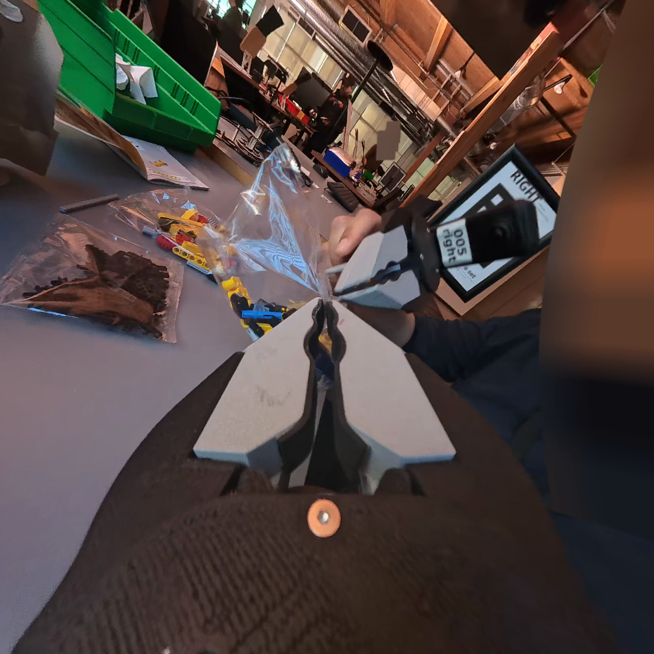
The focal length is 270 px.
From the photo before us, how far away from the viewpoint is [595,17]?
98.63 inches

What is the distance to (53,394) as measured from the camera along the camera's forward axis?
147 mm

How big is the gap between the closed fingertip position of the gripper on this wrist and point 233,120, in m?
1.061

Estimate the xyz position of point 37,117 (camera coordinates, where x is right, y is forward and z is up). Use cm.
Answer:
(-21.3, 20.2, 15.4)

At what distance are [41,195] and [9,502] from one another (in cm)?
24.4

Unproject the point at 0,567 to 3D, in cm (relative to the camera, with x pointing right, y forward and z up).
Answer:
(-12.1, 10.2, -8.9)

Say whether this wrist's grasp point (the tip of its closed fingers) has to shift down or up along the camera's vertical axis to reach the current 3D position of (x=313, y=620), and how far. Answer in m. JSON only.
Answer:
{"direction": "down", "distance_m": 0.057}

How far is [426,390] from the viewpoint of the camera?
8.1 cm

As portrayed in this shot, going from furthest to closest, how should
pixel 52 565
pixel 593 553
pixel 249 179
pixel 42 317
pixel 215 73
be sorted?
1. pixel 215 73
2. pixel 249 179
3. pixel 593 553
4. pixel 42 317
5. pixel 52 565

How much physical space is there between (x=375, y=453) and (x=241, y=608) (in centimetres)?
3.7

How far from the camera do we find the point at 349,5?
4942 millimetres

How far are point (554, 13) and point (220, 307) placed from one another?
14.096 feet

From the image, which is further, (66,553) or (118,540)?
(66,553)

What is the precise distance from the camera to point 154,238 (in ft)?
0.940

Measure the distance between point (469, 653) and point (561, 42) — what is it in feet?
14.687

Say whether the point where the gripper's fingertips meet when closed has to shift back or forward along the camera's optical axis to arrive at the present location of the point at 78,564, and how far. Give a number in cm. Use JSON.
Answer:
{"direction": "back", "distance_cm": 10.3}

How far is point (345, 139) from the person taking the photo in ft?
9.099

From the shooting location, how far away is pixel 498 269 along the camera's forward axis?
741 mm

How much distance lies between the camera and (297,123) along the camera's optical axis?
4569 millimetres

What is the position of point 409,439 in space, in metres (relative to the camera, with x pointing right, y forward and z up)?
(0.020, 0.068, -0.028)

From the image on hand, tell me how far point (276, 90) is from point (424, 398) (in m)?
4.685

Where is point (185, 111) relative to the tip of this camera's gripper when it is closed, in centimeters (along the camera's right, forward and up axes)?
(-26.6, 36.5, 39.1)

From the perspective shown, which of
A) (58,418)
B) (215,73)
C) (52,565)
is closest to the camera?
(52,565)

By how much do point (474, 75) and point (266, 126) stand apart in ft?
19.536

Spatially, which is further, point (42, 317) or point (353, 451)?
point (42, 317)

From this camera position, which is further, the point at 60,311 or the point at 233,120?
the point at 233,120

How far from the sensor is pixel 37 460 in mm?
126
